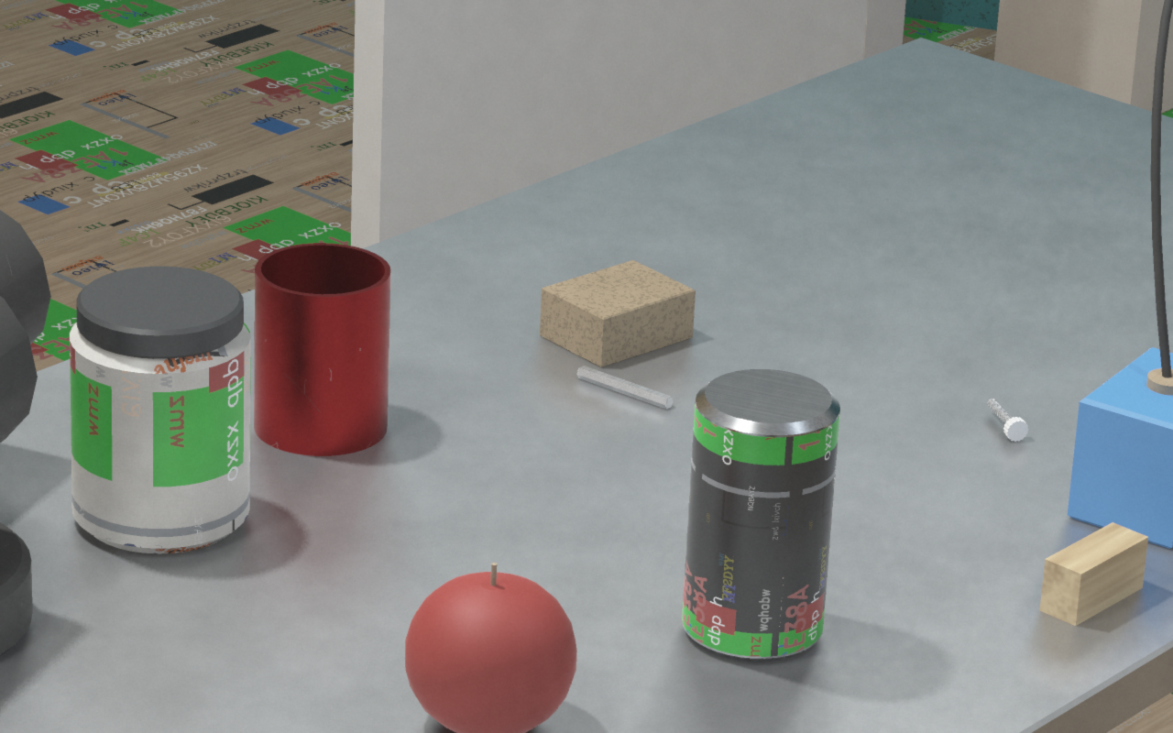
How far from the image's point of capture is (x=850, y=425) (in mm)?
1998

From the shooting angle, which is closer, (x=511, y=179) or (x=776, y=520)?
(x=776, y=520)

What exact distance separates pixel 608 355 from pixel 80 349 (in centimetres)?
34.9

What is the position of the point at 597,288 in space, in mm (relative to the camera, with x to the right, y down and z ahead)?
(6, -42, 2074)

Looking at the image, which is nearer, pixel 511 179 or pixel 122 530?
pixel 122 530

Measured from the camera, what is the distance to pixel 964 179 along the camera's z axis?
7.618ft

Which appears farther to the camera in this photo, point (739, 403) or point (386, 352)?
point (386, 352)

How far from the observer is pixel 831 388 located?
204.0cm

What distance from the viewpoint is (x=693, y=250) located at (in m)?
2.20

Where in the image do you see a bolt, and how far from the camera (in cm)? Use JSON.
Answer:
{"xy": [1011, 424], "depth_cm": 198.4}

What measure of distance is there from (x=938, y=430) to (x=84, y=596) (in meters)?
0.47

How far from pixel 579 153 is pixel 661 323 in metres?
1.73

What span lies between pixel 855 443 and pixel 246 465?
331 millimetres

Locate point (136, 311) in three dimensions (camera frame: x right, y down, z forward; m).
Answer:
(-0.212, -0.026, 1.804)

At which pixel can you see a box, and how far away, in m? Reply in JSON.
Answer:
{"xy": [617, 312], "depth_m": 2.045}

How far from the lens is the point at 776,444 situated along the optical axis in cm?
171.3

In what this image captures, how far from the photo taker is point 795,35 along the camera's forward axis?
13.120ft

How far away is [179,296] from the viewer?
1.82 meters

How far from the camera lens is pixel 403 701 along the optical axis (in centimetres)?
171.6
